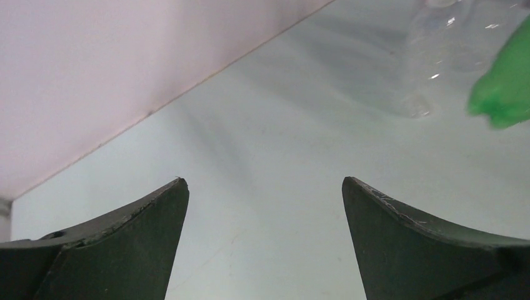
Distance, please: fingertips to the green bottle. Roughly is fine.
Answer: 258 millimeters.
